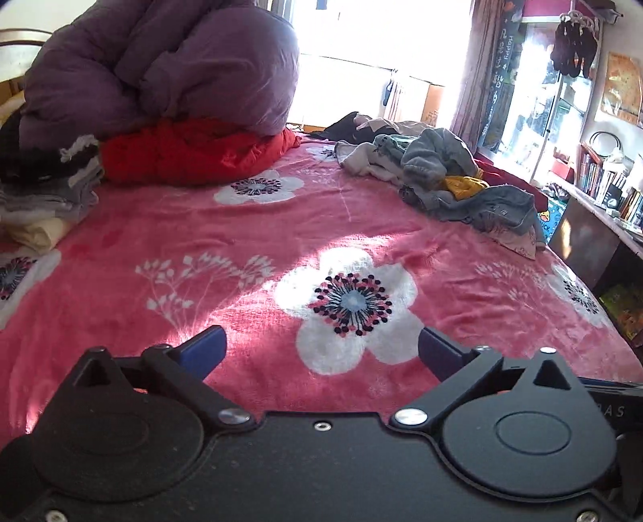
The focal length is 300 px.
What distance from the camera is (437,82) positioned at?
293.9cm

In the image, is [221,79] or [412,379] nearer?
[412,379]

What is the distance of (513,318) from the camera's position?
43.6cm

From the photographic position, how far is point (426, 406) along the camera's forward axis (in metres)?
0.06

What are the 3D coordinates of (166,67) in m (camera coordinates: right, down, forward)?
(-0.365, -0.446, 0.519)

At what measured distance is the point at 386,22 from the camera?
259.5cm

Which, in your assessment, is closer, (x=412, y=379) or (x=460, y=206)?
(x=412, y=379)

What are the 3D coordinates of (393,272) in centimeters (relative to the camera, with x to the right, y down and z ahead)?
(11.5, 2.1, 48.2)

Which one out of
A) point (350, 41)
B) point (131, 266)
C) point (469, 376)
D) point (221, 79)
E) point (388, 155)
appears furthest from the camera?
point (350, 41)

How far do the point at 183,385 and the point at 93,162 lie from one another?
58.4cm

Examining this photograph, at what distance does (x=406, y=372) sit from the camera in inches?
13.10

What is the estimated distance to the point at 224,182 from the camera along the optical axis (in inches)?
26.25

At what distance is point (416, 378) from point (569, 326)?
1.264 feet

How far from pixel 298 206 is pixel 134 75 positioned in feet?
1.94

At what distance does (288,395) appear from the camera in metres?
0.29

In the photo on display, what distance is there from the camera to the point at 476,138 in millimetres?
2079

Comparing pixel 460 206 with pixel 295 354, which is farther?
pixel 460 206

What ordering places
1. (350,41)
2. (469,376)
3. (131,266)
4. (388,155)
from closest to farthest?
(469,376), (131,266), (388,155), (350,41)

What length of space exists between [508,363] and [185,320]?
34.6cm

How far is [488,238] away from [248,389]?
0.64m

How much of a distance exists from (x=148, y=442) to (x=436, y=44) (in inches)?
151.28

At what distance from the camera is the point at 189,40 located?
20.44 inches

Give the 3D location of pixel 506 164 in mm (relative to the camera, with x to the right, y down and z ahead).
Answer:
(1325, -683, 1787)
